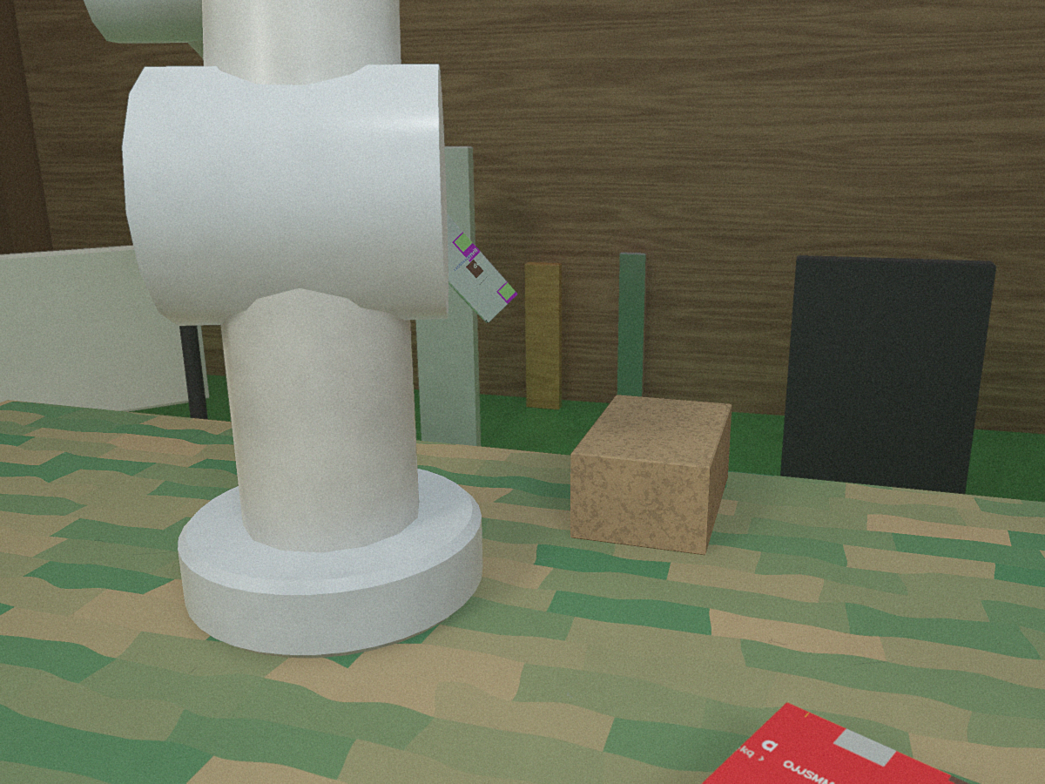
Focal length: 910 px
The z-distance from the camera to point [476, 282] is 2.7 feet.
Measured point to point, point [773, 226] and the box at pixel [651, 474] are 9.3 feet apart.
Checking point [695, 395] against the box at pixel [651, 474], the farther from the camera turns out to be point [695, 395].
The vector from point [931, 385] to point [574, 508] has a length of 6.3 feet.
